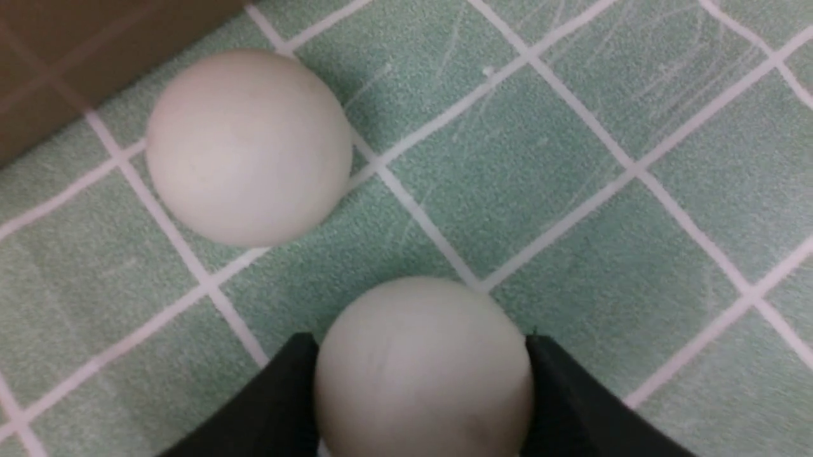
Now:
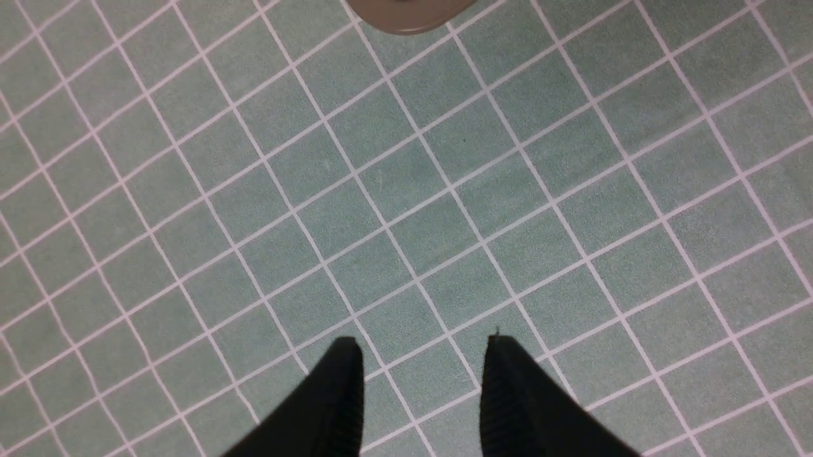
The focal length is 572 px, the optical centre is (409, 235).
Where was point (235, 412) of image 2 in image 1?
out of view
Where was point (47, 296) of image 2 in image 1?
out of view
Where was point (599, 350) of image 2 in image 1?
out of view
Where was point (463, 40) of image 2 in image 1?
out of view
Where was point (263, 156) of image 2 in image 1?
out of view
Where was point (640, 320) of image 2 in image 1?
out of view
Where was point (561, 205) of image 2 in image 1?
out of view
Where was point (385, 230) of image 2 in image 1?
out of view
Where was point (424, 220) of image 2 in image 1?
out of view
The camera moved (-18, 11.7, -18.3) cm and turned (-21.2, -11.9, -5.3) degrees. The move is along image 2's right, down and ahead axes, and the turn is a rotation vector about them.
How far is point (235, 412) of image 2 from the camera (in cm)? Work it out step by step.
In image 1: out of view, so can't triangulate
Depth by eye ≈ 38.8 cm
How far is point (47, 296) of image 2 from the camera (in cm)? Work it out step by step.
In image 1: out of view, so can't triangulate
Depth by eye ≈ 40.8 cm
